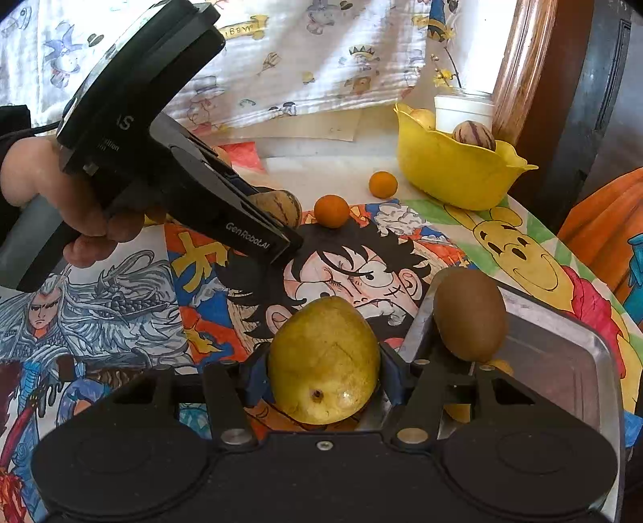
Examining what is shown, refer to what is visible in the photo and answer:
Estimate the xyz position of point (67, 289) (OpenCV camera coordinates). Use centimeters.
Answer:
(-18.8, 0.8, 15.8)

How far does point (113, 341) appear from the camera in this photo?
0.144 metres

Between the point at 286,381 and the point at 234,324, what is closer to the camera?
the point at 286,381

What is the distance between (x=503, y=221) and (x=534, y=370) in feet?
0.903

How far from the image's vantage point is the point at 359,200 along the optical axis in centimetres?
33.5

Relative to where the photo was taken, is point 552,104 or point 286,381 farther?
point 552,104

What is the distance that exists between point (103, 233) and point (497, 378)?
7.09 inches

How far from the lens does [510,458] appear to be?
44 millimetres

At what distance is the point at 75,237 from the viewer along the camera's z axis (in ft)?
0.390

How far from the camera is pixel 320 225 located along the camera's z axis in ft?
0.907

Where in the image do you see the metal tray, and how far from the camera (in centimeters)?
[571,362], 18.5 centimeters

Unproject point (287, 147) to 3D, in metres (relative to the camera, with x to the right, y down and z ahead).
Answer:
(-0.053, -0.182, 0.389)

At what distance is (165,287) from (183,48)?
15.3 centimetres

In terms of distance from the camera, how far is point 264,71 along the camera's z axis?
0.908ft

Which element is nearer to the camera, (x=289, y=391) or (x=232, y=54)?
(x=289, y=391)

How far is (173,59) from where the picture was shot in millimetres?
72

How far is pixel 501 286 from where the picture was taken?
23.6 cm

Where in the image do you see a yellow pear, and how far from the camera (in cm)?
(324, 362), 10.5 cm

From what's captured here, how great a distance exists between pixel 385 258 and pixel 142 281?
197 mm
